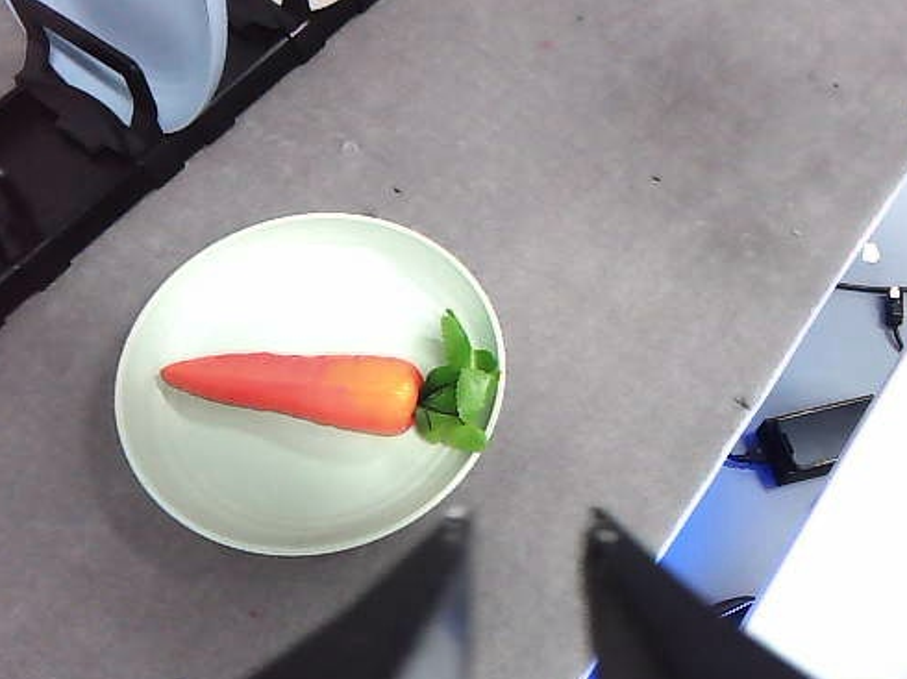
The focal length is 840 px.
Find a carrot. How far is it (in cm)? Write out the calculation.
Pixel: (360, 393)
Endpoints: (161, 373), (417, 399)
Size in the image = √((417 - 161)² + (399 - 373)²) = 257 px
Real size ≈ 14.1 cm
Depth = focal length × real size / size in the image = 840 × 14.1 / 257 = 46.1 cm
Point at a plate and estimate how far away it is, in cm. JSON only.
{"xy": [323, 282], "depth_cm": 48.5}
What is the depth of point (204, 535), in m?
0.403
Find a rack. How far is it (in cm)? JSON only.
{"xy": [60, 171], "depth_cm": 51.3}
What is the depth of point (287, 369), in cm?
43.9
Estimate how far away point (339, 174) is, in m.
0.531
